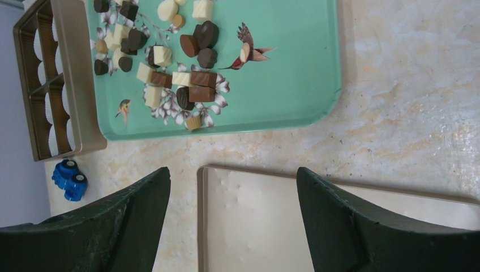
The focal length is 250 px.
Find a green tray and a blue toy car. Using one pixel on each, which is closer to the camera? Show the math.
Green tray: pixel (277, 94), depth ≈ 29.9 cm
Blue toy car: pixel (71, 181), depth ≈ 53.7 cm
Depths: 29.9 < 53.7
Closer: green tray
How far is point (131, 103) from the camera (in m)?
0.444
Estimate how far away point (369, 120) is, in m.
0.253
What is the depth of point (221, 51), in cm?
33.5
